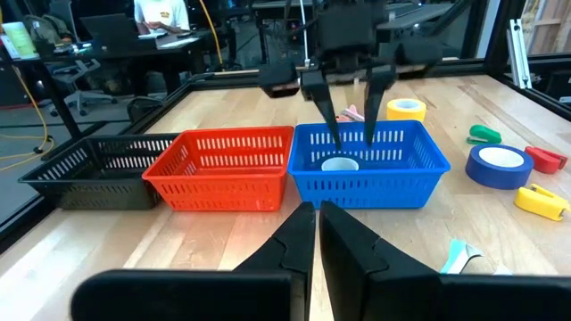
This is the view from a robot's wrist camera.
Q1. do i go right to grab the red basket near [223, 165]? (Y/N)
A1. N

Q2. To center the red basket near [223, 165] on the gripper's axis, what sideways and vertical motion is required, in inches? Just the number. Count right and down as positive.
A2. (-4.0, 3.4)

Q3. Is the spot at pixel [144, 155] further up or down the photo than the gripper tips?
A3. up

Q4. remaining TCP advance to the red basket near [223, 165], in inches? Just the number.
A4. 11.2

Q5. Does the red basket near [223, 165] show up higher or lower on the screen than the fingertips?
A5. higher

